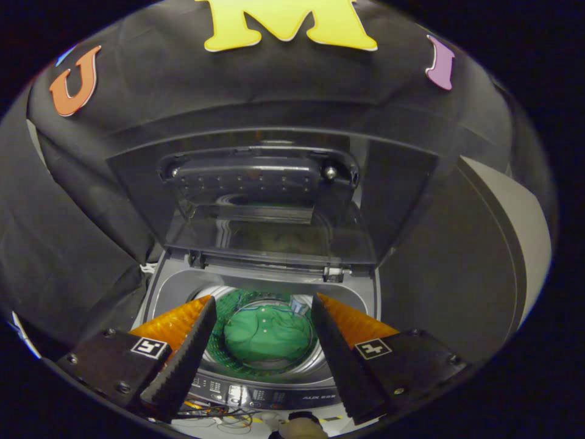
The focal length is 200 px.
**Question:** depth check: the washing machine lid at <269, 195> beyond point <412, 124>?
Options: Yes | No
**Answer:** No

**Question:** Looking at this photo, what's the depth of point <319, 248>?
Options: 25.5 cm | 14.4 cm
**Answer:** 25.5 cm

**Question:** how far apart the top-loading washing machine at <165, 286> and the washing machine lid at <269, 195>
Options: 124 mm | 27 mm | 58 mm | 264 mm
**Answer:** 264 mm

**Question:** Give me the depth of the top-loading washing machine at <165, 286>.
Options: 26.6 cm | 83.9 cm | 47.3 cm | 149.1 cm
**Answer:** 26.6 cm

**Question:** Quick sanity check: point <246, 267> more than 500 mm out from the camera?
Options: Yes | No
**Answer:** No

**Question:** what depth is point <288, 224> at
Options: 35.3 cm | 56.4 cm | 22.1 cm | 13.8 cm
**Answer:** 22.1 cm

